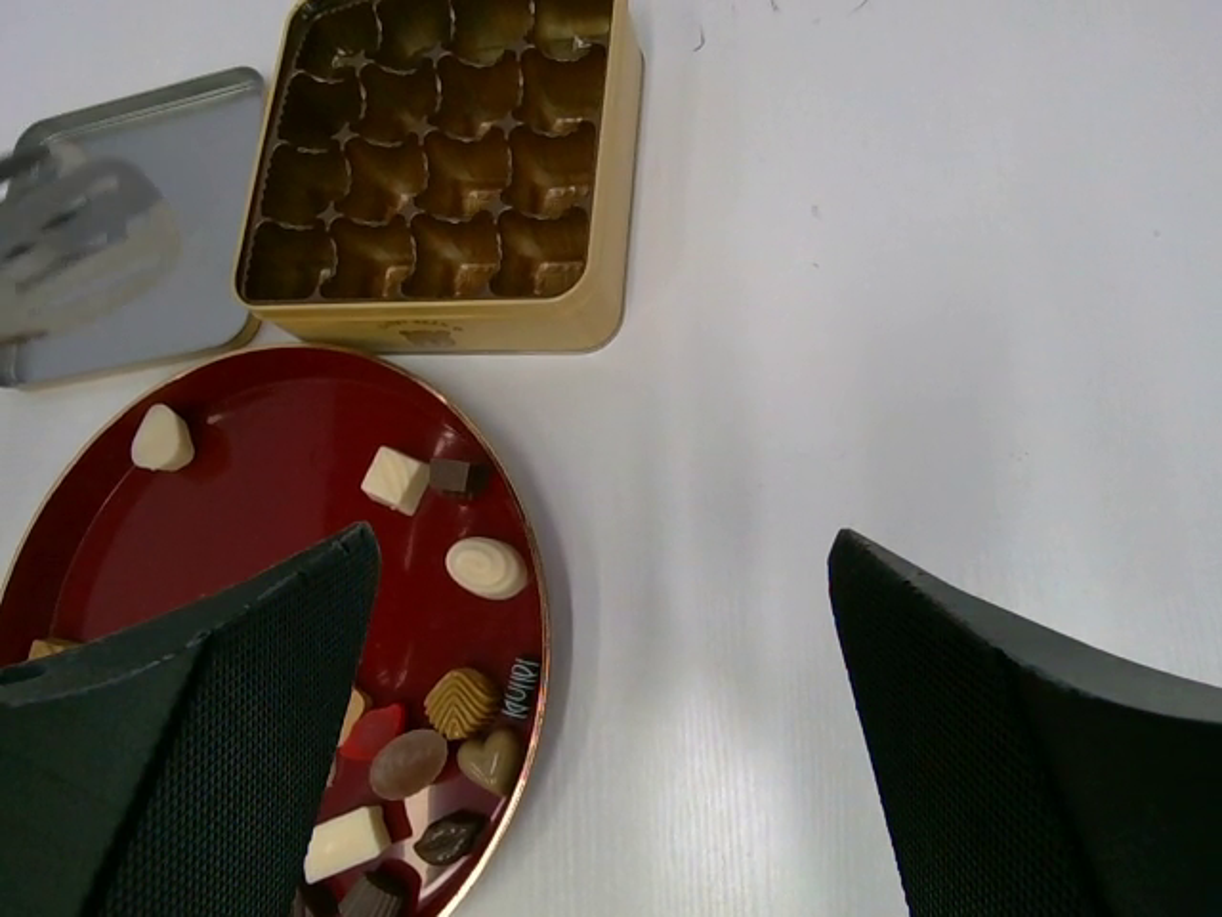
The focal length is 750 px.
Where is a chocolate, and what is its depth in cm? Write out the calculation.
Position in the image: (451, 835)
Endpoints: (427, 862), (474, 814)
Size in the image = √((474 - 427)² + (862 - 814)²) = 67 px
True size ≈ 2.7 cm
Depth = focal length × true size / size in the image = 750 × 2.7 / 67 = 30.2 cm
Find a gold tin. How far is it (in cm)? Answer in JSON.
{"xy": [443, 182], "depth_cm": 37.6}
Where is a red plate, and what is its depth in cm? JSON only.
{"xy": [125, 545], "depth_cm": 40.1}
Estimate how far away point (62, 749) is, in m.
0.065
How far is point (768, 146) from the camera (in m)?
0.370
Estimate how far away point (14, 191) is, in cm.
48.4
